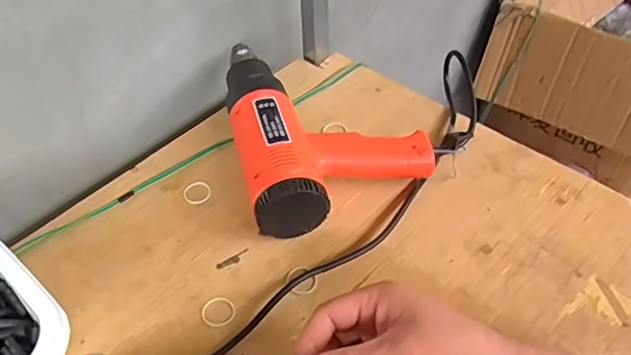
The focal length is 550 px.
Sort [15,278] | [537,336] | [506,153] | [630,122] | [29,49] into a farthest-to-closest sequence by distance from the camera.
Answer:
[630,122] → [506,153] → [29,49] → [537,336] → [15,278]

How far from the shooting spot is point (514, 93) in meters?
1.312

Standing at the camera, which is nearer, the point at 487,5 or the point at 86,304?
the point at 86,304

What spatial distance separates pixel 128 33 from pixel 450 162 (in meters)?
0.380

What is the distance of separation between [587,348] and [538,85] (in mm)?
943

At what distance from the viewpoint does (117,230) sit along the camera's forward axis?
549mm

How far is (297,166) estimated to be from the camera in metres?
0.505

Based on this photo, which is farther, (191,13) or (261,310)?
(191,13)

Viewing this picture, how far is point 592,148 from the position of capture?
1285mm

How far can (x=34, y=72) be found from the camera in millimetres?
546

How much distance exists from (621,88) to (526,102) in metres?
0.193

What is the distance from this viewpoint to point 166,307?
489mm

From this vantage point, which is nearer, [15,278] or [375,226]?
[15,278]

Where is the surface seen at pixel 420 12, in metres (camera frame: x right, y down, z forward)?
(0.202, -0.317, 1.078)

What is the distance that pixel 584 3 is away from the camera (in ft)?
4.857

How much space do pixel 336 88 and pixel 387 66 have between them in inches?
14.58

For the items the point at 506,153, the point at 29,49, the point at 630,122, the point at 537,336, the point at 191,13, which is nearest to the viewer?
the point at 537,336

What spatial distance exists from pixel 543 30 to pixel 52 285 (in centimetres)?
112.8

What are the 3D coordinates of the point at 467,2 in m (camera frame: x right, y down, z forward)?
(0.328, -0.377, 1.212)

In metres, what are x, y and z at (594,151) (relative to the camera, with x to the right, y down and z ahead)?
(0.643, -0.059, 1.289)

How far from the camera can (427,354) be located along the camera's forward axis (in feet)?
1.088

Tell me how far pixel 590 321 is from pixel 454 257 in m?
0.123

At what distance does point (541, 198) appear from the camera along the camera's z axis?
56.5 centimetres
